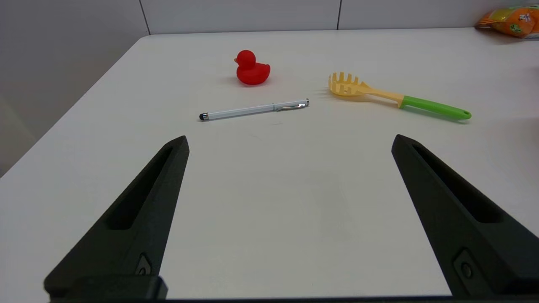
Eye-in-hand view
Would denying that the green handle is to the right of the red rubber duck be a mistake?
Yes.

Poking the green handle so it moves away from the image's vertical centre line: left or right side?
Left.

